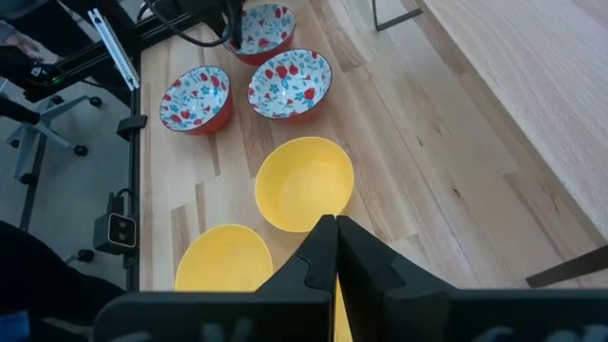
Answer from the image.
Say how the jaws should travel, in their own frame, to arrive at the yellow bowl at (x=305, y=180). Left 0.9 cm, down 9.6 cm and forward 27.9 cm
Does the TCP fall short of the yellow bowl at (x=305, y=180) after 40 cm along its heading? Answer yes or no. No
